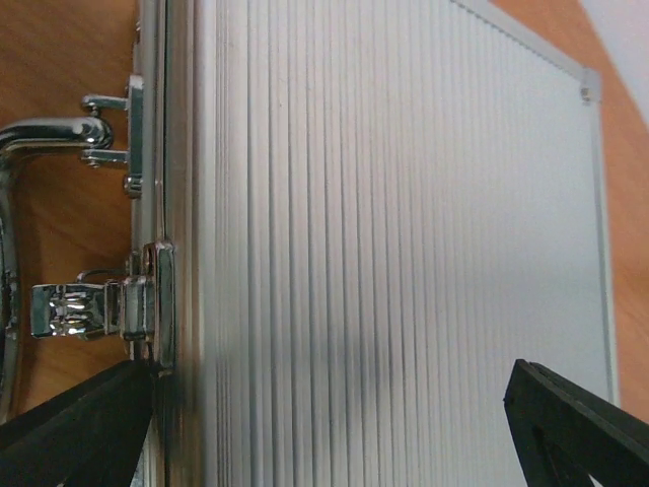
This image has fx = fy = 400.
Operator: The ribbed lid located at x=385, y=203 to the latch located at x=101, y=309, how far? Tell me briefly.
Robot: roughly 101 millimetres
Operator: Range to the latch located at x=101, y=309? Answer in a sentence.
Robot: It's 98 millimetres away.
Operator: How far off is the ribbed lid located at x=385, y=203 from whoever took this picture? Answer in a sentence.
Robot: The depth is 153 millimetres.
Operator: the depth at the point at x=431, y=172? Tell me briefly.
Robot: 173 millimetres, roughly.
